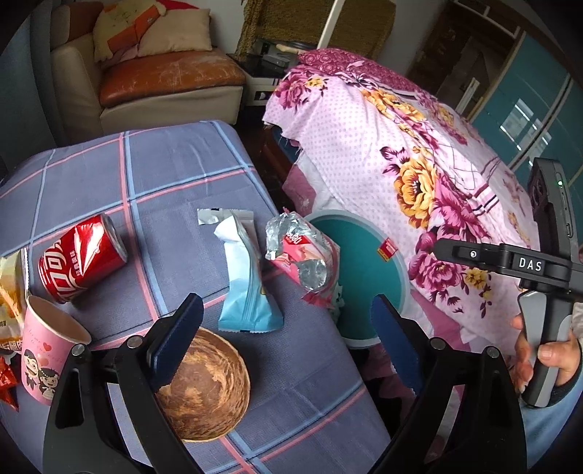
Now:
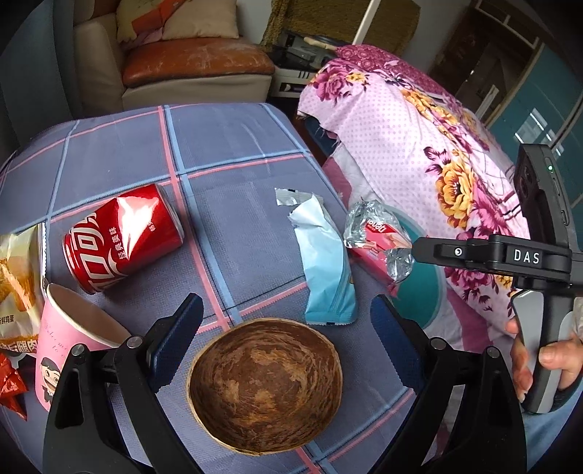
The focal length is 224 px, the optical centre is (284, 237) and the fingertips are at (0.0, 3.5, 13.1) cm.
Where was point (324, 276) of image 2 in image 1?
[238, 288]
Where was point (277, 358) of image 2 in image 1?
[200, 359]
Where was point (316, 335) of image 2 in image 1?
[222, 341]
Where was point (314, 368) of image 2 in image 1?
[230, 370]
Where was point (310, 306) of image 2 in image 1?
[224, 314]
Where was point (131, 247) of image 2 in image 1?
[85, 266]
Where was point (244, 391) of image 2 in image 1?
[175, 387]
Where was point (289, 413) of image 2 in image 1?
[213, 410]
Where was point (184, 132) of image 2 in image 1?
[139, 158]
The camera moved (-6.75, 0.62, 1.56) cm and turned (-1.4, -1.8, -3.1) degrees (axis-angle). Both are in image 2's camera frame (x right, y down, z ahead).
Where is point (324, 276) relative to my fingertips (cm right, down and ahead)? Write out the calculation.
Same point in image 1: (238, 288)
Lens distortion: small
Corrected for the turn = (238, 288) rotated by (1.4, 1.8, 3.1) degrees = (243, 280)
Shift in x = 243 - 324 = -81 px
Pixels from centre = 243 - 284 = -41 px
Depth = (focal length * move right - pixels from centre * move ahead) / shift = (224 * (-6.75) - (-41) * 1.56) / (-81) = (-1512 - (-63.96)) / (-81) = -1448.04 / (-81) = 17.9 cm
Right of the camera = (x - centre x) * depth / focal length = (324 - 284) * 17.9 / 224 = 3.2 cm
Down from the camera = (y - centre y) * depth / focal length = (276 - 237) * 17.9 / 224 = 3.1 cm
Offset = (right, down, depth) - fingertips = (3.2, 3.1, 17.9) - (0.0, 3.5, 13.1) = (3.2, -0.4, 4.8) cm
Between the fingers? no
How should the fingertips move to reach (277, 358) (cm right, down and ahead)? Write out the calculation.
Same point in image 1: (200, 359)
Lens distortion: too large to triangulate
Depth by eye ~ 15.3 cm
Right of the camera ~ -0.6 cm
Down from the camera ~ 9.2 cm
Offset = (right, down, depth) - fingertips = (-0.6, 9.2, 15.3) - (0.0, 3.5, 13.1) = (-0.6, 5.7, 2.2) cm
Between the fingers? no
